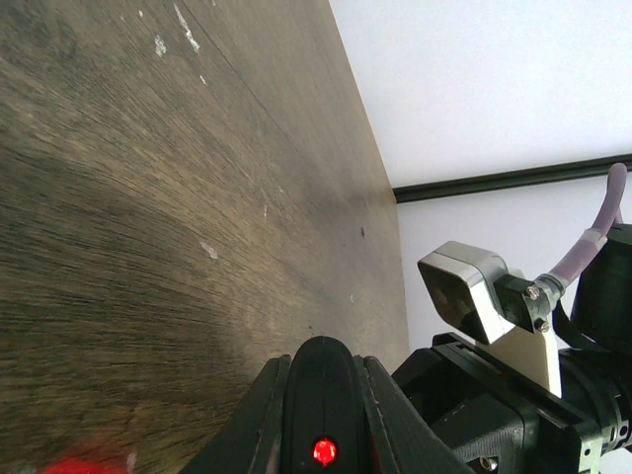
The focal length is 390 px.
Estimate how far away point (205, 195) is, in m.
0.123
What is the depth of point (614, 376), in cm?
20.6
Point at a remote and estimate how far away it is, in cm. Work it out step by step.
Position in the image: (321, 405)
Opposite edges: (282, 405), (363, 405)
Apparent size = 363 - 282 = 81 px
Physical size ≈ 1.5 cm
Depth = focal length · physical size / apparent size = 390 · 1.5 / 81 = 7.2 cm
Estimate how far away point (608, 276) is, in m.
0.200
